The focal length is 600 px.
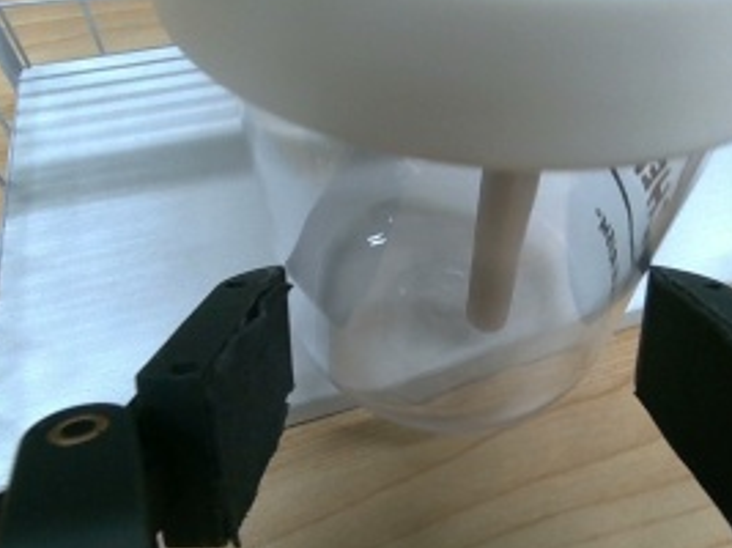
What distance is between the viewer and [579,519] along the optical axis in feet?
0.431

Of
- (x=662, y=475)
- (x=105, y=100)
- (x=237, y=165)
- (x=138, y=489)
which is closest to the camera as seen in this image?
(x=138, y=489)

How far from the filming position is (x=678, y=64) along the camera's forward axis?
1.79 inches

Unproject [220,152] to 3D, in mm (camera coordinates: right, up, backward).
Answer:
(-44, 37, -183)

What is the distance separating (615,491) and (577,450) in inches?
0.48

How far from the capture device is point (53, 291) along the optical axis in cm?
15.4

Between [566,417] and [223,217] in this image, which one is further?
[223,217]

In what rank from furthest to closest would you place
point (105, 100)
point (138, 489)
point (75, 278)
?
1. point (105, 100)
2. point (75, 278)
3. point (138, 489)

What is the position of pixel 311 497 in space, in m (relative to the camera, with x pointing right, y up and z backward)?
(-0.012, -0.051, -0.136)

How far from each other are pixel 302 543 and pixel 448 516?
0.107 ft

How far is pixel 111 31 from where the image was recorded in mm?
255

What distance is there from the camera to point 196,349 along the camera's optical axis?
2.95 inches

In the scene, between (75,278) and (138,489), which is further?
(75,278)

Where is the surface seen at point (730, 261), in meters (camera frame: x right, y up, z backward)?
(0.099, 0.003, -0.155)

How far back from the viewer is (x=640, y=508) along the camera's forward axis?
13.2 cm

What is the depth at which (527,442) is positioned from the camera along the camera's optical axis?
0.468 ft

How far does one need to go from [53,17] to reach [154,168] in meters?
0.136

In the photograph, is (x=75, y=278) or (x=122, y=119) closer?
(x=75, y=278)

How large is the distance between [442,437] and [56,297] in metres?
0.102

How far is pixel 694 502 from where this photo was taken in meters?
0.132

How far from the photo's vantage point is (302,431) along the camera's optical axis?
0.146m

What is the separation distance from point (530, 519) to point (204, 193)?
0.122 metres

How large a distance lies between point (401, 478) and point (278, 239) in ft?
0.227
